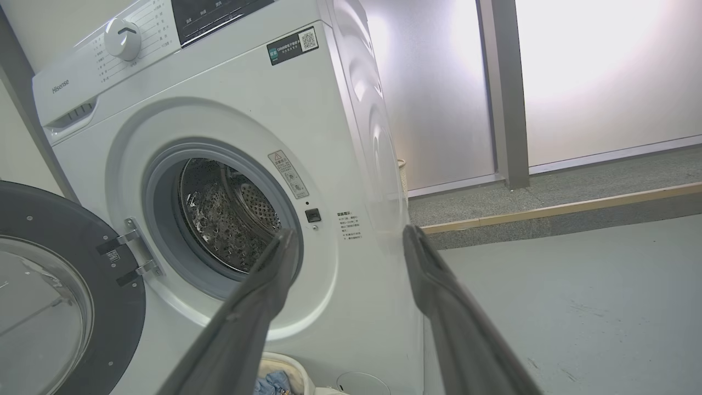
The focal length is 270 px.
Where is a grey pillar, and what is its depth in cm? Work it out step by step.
Position in the image: (500, 54)
Edge pixels: (489, 95), (522, 91)
Span in pixels = √((522 - 489)² + (95 - 91)²) = 33 px
Actual span ≈ 11.7 cm
Depth = focal length · actual span / span in pixels = 270 · 11.7 / 33 = 95.7 cm
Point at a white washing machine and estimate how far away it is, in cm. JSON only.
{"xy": [215, 127], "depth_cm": 41.7}
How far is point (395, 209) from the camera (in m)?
0.604
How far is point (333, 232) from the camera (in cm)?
42.8
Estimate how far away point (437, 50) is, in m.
1.022
